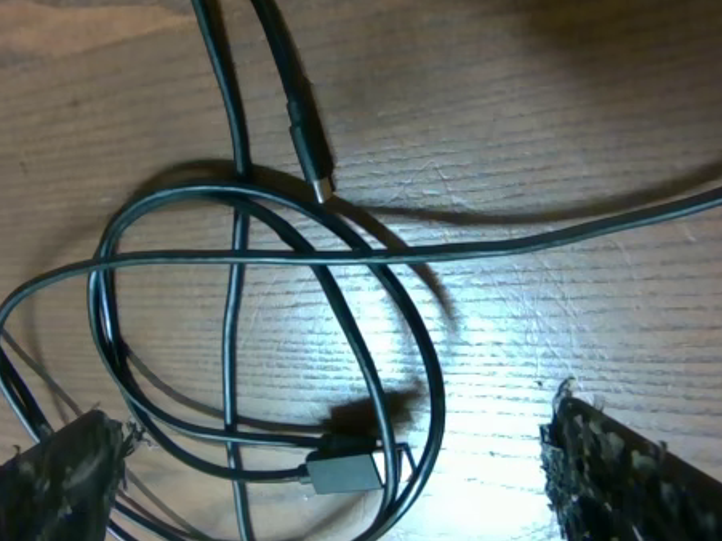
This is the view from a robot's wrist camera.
Of point [287, 312] and point [628, 277], nearest the camera position is point [628, 277].
Of point [109, 501] and point [714, 39], nearest the camera position is point [109, 501].
Of point [599, 132] and point [559, 391], nearest the camera position is point [599, 132].
From the viewpoint of this photo, point [370, 325] is 0.182 meters away.
The Euclidean distance from point [559, 391] to point [714, 39] measures 0.107 meters.
